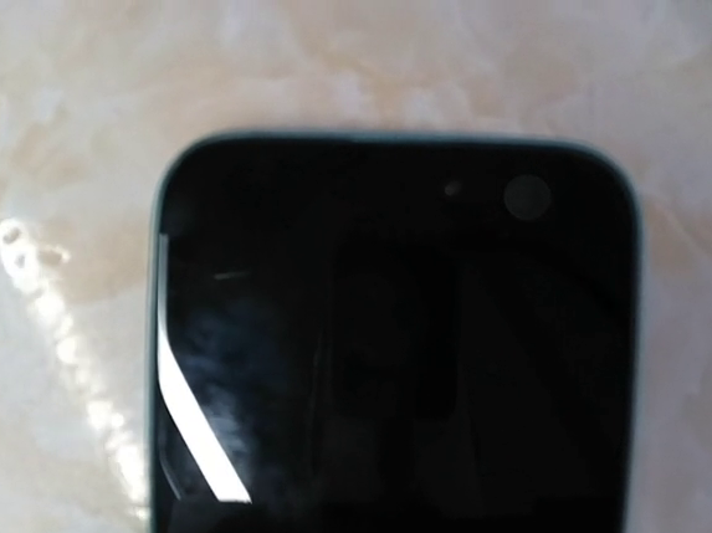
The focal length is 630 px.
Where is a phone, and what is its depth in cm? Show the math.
Position in the image: (394, 317)
Edge pixels: (150, 364), (634, 364)
Size in pixels = 634 − 150 = 484 px
Physical size ≈ 7.6 cm
Depth = focal length × physical size / size in pixels = 630 × 7.6 / 484 = 9.9 cm
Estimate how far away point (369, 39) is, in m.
0.10
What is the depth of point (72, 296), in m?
0.10
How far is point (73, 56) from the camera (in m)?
0.10
